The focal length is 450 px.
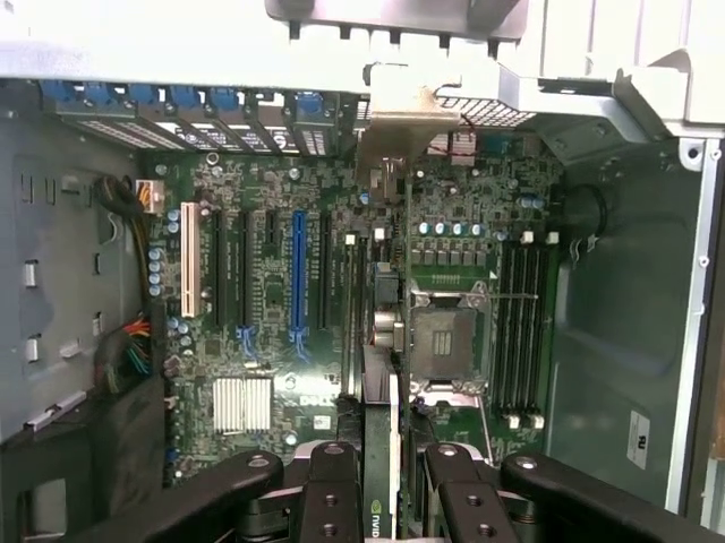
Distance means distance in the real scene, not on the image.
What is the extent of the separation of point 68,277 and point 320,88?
18.4cm

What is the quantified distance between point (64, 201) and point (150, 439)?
0.17m

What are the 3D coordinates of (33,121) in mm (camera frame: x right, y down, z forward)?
(-164, -78, 220)

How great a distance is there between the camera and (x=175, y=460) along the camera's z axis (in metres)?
0.36

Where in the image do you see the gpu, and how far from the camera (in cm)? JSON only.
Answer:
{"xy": [378, 417], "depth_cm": 13.0}

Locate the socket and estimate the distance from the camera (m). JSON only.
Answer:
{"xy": [443, 339], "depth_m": 0.358}

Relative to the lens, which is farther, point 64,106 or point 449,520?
point 64,106

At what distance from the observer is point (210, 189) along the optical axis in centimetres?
33.9

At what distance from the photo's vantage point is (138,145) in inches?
12.05

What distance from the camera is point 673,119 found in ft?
0.67

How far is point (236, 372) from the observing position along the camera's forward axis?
353mm

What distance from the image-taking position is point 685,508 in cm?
22.1

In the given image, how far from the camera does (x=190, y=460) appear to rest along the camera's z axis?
0.36 meters

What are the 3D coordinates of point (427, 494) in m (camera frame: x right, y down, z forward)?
(0.015, 0.049, 0.100)

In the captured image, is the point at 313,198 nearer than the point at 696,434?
No

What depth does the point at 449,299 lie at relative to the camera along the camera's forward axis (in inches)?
13.95

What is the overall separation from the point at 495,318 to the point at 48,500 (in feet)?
1.02

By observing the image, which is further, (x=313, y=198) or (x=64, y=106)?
(x=313, y=198)

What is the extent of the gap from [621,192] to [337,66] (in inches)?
7.74
